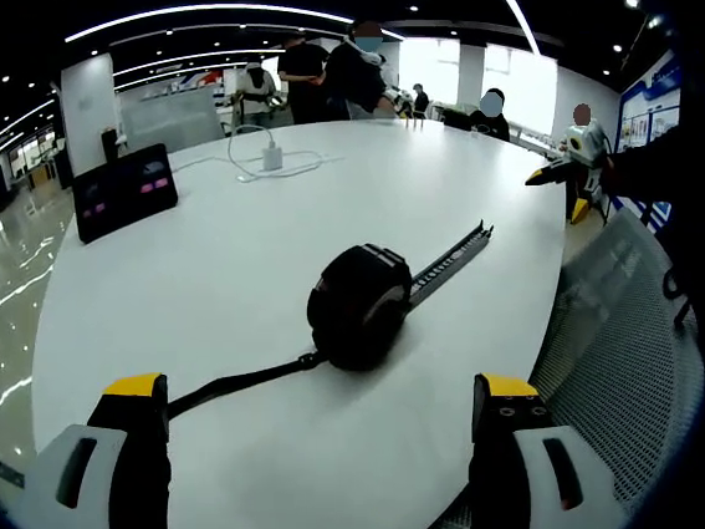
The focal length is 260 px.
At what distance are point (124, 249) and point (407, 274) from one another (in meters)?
0.424

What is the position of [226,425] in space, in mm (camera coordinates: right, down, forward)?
(-91, 122, 154)

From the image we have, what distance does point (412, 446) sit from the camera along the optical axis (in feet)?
0.522

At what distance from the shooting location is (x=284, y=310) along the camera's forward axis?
255 mm

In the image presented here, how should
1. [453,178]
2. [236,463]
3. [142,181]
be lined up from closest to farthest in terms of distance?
[236,463], [142,181], [453,178]

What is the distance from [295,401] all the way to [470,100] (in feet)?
20.033

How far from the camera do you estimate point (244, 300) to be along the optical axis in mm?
259

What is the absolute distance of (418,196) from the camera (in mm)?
504

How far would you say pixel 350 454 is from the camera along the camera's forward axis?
0.152 meters

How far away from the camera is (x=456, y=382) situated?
0.202m

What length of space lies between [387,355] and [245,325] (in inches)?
5.34

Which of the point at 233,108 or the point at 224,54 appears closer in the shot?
the point at 233,108

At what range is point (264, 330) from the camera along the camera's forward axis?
0.232 m

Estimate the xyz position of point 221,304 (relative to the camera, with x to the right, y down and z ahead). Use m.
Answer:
(-0.137, 0.043, 0.252)

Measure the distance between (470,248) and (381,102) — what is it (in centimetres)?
139.3

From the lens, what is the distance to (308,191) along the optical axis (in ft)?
1.616

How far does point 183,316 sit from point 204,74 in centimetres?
672.3

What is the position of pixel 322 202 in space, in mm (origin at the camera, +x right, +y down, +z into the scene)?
(-52, -109, 452)

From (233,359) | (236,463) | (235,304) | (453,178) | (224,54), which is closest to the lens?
(236,463)

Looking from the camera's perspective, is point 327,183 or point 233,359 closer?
point 233,359

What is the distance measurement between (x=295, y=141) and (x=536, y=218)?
0.818 metres

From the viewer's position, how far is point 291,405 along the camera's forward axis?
0.583 feet

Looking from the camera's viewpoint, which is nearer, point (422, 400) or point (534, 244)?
point (422, 400)
